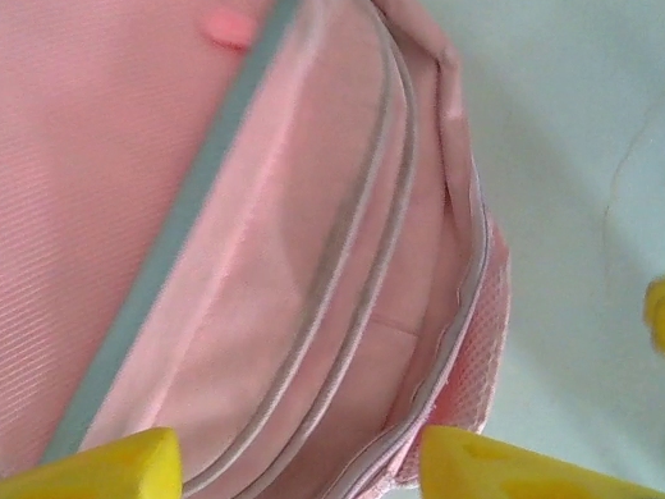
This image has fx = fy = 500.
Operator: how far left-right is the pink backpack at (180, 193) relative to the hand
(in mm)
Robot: left 40
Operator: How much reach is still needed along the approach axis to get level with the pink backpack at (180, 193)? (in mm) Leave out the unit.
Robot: 95
